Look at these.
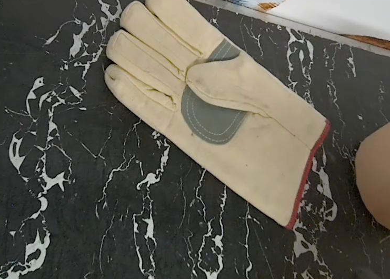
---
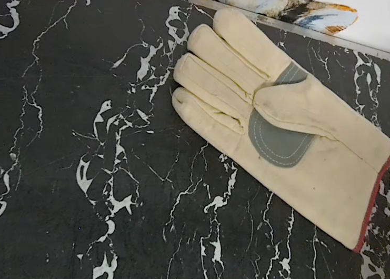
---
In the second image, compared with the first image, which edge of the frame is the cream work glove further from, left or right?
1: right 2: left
2
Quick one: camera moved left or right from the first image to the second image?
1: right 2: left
2
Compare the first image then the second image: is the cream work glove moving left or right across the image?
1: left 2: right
2
